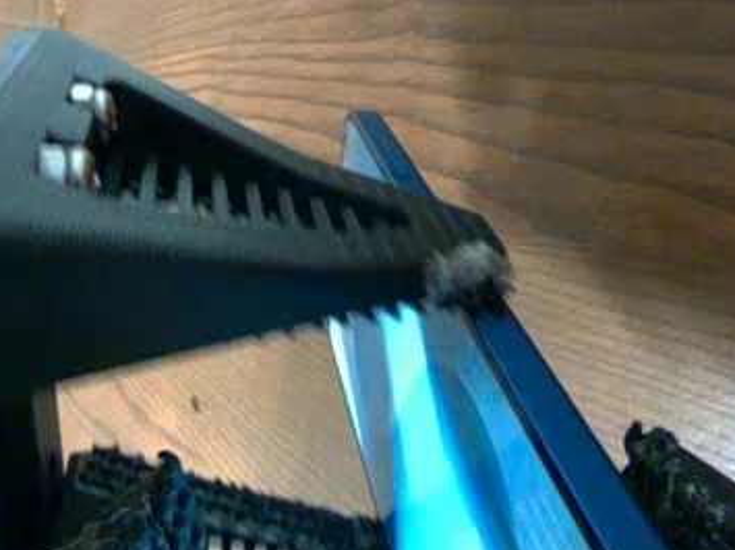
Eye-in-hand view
Q1. Find the distance between the surface at (301, 422) and the camera. Tell me briefly.
A1. Along the camera's viewing axis, the surface at (301, 422) is 33.6 centimeters out.

Q2. Distance, the surface at (437, 491) to the surface at (270, 156)? Tell me briefly.
A2. The straight-line distance between the surface at (437, 491) and the surface at (270, 156) is 6.2 centimeters.

Q3. Find the depth of the surface at (688, 29). Tell me briefly.
A3. Seen from the camera, the surface at (688, 29) lies at a depth of 16.9 centimeters.

